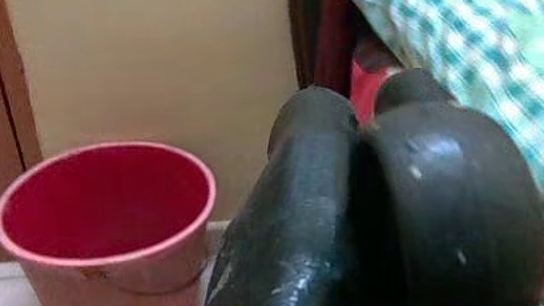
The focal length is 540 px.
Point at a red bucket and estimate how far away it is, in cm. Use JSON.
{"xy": [103, 222], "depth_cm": 91.8}
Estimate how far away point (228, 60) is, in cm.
86.2
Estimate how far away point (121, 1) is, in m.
0.79
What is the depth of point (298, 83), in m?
0.87
